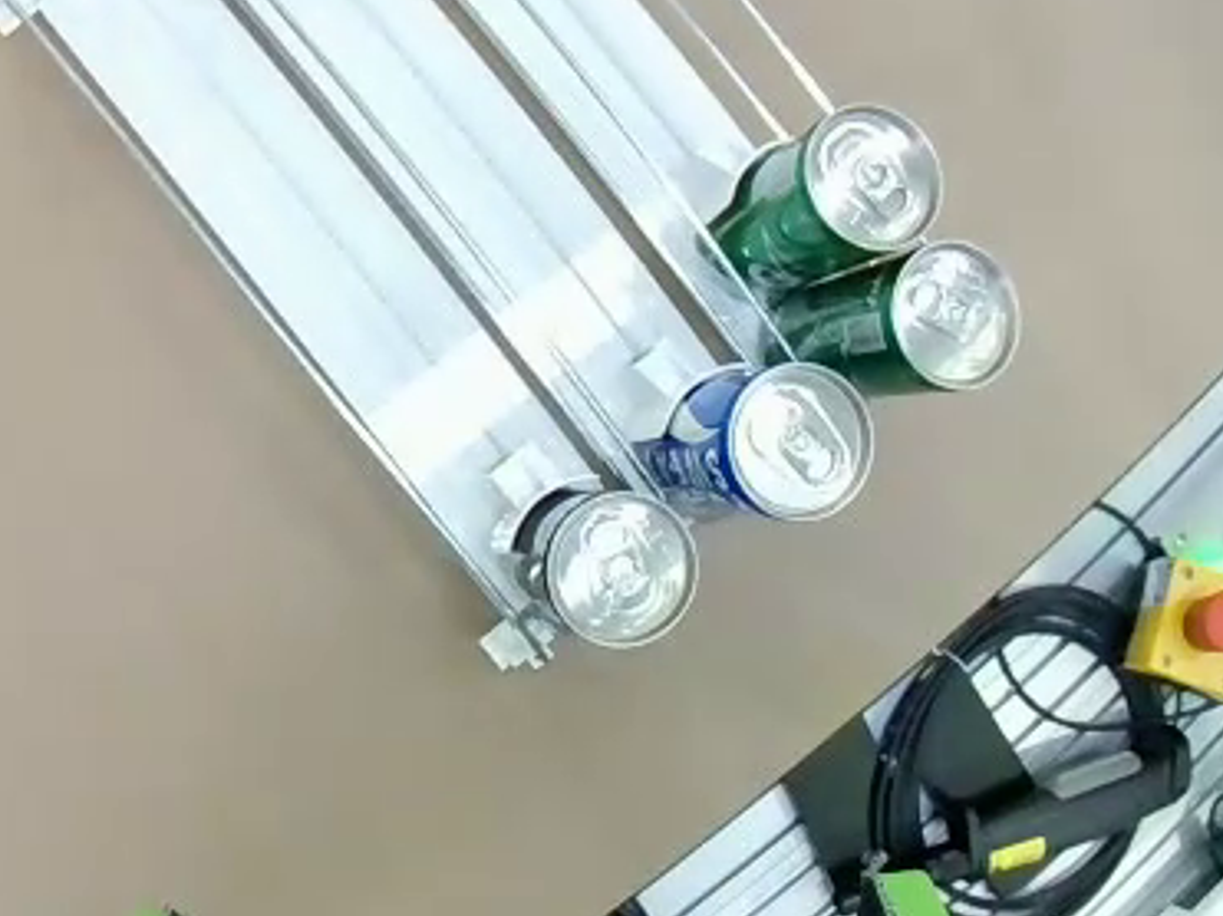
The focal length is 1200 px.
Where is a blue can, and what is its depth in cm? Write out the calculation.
Pixel: (756, 439)
Edge pixels: (754, 370), (754, 512)
Size in pixels = 512 − 370 = 142 px
Real size ≈ 4.6 cm
Depth = focal length × real size / size in pixels = 1200 × 4.6 / 142 = 38.9 cm
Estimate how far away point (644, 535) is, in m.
0.391
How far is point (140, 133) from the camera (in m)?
0.472
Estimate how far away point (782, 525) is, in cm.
52.2
